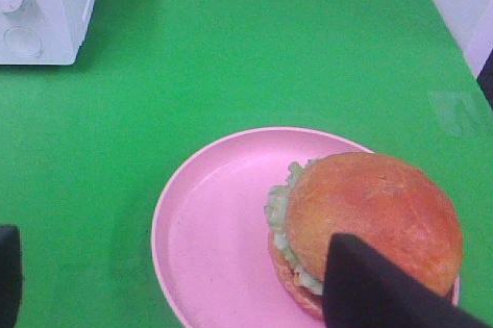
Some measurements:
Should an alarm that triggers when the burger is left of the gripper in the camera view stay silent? yes
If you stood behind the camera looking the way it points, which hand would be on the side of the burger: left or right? right
